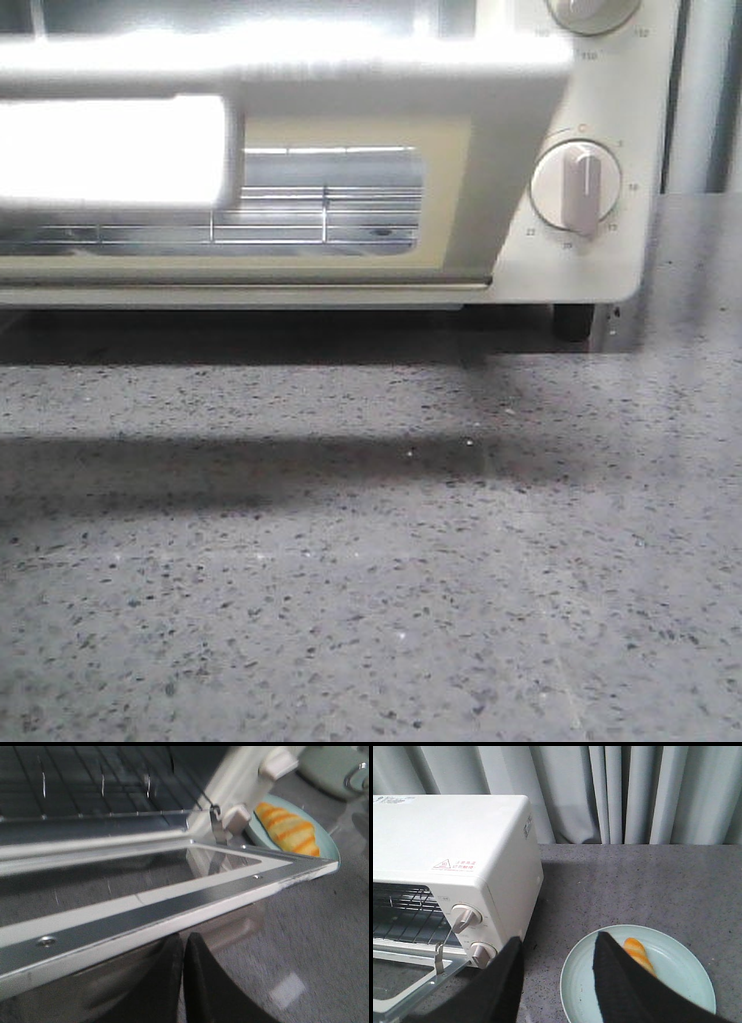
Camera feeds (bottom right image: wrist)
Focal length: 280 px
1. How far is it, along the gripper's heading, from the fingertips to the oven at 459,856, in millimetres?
233mm
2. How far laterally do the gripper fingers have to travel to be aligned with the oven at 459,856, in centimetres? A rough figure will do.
left by 12cm
